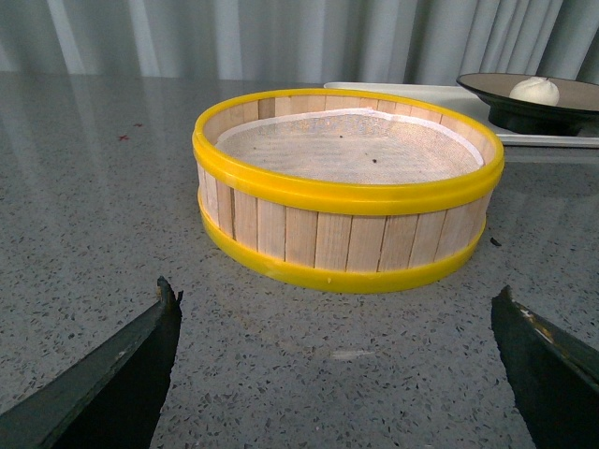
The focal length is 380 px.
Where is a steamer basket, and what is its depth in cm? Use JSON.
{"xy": [328, 236], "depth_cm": 19.5}
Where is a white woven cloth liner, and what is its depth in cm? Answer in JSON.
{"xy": [358, 145], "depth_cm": 34.2}
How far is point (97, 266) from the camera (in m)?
0.224
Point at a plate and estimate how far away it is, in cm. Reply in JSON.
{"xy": [512, 114], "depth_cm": 46.7}
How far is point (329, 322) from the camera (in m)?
0.195
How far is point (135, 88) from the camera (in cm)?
63.3
